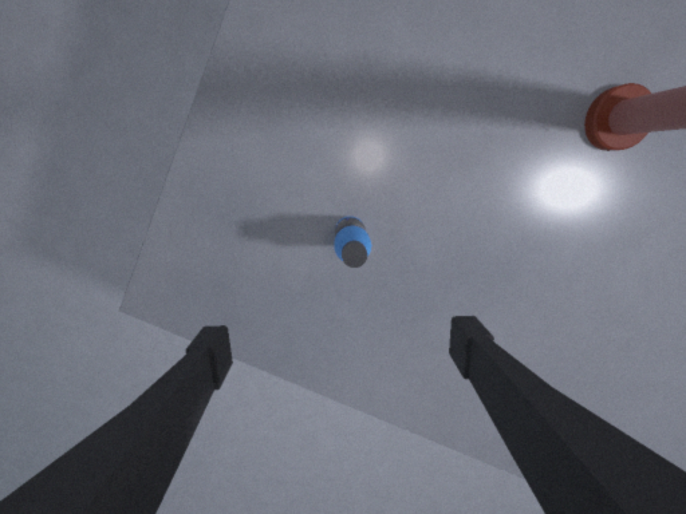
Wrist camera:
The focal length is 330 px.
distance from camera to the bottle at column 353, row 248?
Around 37.5 cm
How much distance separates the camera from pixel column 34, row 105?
Around 111.7 cm
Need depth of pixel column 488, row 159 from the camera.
Around 50.1 cm
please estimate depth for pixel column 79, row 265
Around 126.6 cm
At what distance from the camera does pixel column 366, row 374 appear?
Around 59.6 cm
